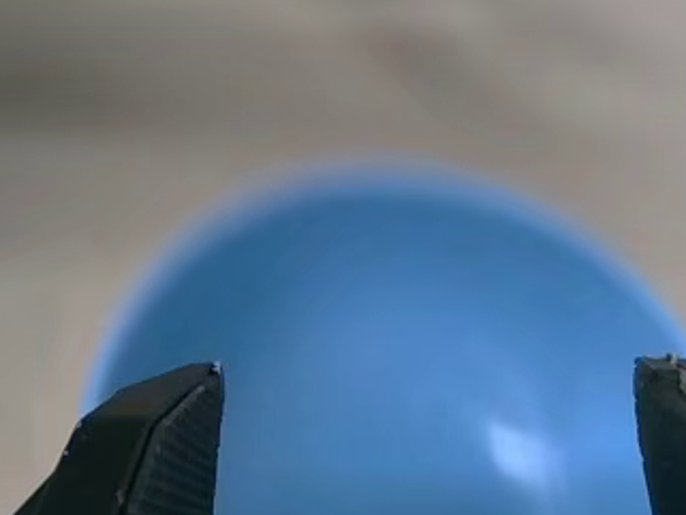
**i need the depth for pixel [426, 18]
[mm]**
370

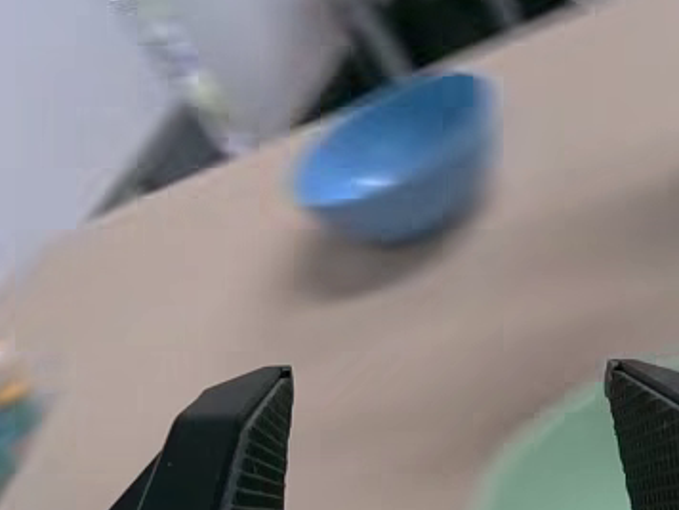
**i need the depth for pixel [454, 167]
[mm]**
441

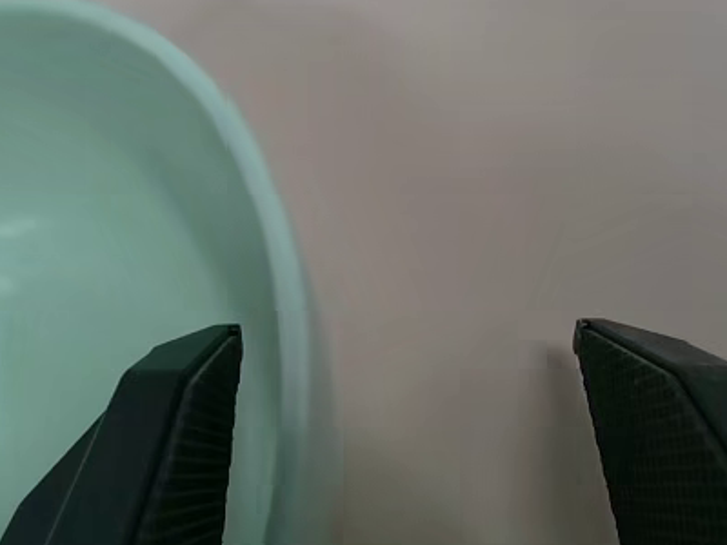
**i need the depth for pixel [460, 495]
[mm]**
110

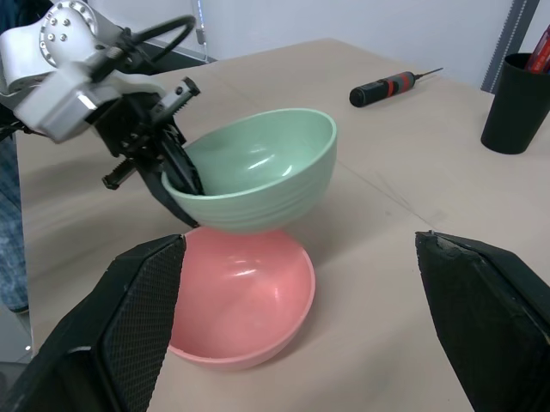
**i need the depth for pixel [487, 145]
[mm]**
484

